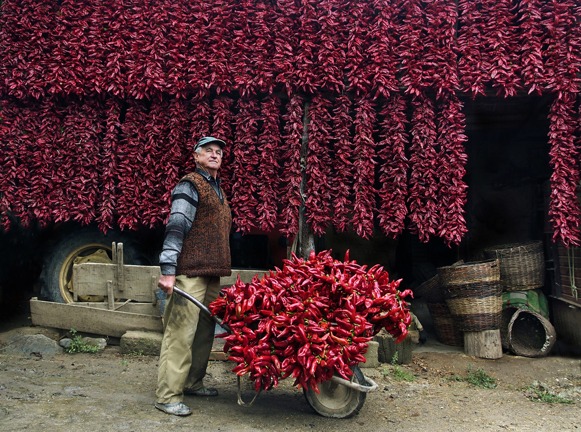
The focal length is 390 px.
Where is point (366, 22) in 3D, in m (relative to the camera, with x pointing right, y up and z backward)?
(0.83, 2.10, -4.22)

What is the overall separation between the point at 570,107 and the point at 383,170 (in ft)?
6.71

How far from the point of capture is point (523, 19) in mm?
4199

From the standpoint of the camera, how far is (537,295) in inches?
183

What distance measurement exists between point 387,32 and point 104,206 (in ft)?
12.0

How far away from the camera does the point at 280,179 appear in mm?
4312

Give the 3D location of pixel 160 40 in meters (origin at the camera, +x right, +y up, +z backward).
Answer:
(-1.43, 1.92, -4.25)

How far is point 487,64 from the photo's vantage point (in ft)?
13.4

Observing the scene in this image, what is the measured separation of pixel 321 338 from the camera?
2.38 meters

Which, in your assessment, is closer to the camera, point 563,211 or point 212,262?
point 212,262

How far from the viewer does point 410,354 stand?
4176 millimetres

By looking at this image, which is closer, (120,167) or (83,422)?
(83,422)

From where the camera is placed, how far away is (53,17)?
4402mm

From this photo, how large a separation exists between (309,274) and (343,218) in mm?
1692

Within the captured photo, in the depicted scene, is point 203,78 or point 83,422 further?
point 203,78

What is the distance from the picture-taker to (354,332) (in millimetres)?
2465

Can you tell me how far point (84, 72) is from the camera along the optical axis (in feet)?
14.1

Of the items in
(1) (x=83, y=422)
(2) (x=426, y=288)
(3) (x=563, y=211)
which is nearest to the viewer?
(1) (x=83, y=422)

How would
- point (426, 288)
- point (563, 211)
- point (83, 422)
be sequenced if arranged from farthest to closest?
1. point (426, 288)
2. point (563, 211)
3. point (83, 422)

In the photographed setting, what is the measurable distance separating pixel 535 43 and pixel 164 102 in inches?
159

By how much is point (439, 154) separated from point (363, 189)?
902 mm

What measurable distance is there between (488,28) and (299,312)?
3714 mm

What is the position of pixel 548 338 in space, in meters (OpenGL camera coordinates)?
(2.83, -1.34, -4.25)
